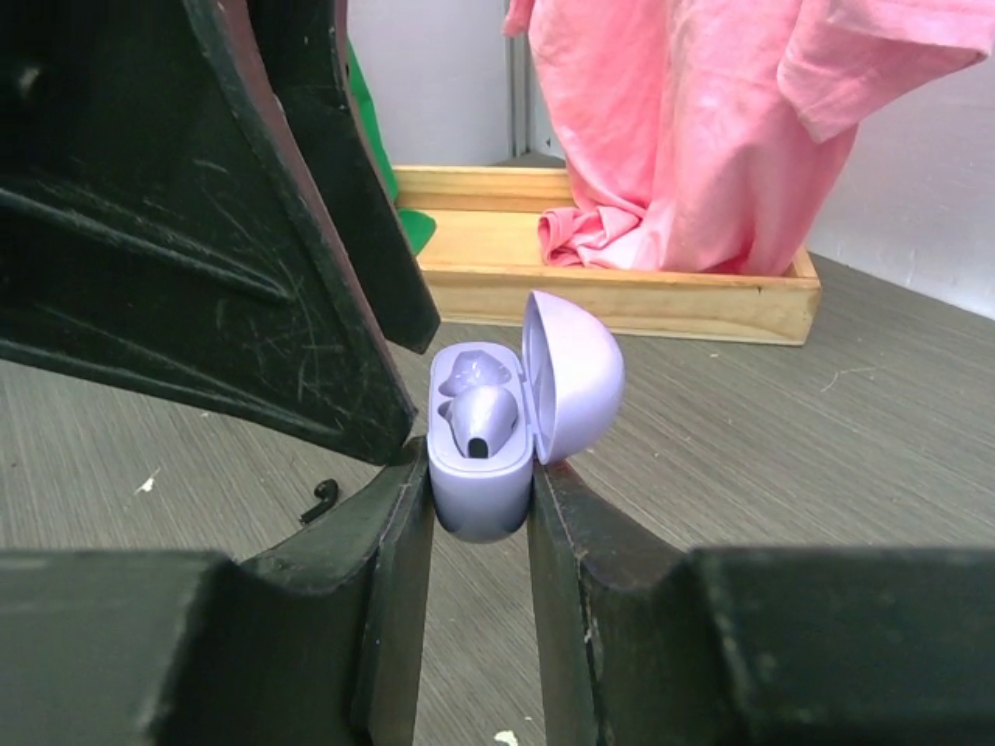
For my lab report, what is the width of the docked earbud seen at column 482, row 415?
I'd estimate 1.3 centimetres.
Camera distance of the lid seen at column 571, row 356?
11.2 centimetres or so.
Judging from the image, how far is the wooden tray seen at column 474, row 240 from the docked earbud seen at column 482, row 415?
About 54.7 centimetres apart.
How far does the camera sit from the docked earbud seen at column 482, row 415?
It's about 11.6 centimetres away.
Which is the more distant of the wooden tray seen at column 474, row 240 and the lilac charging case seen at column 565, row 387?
The wooden tray is deeper.
